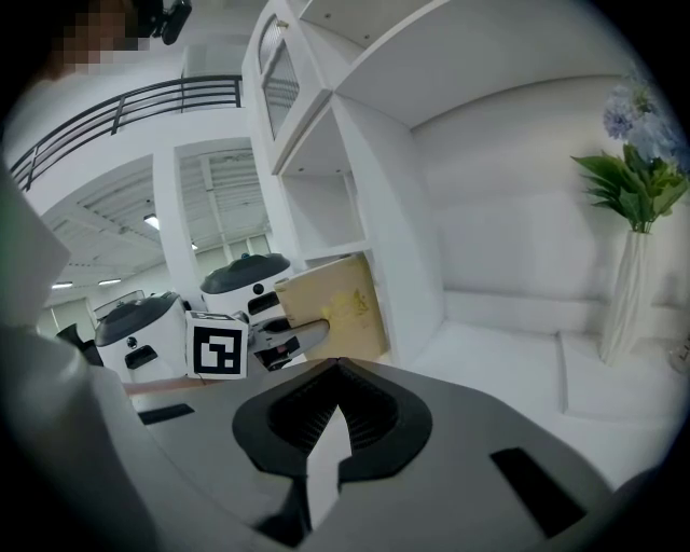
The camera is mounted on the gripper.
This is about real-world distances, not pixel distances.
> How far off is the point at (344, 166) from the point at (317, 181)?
9.4 cm.
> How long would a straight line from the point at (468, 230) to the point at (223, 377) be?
49.0 cm.
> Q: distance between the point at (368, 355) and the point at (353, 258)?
19.0 cm.
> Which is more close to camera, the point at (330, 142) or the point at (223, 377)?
The point at (223, 377).
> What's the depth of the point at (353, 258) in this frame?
27.8 cm.
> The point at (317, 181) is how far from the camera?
45.3 cm.
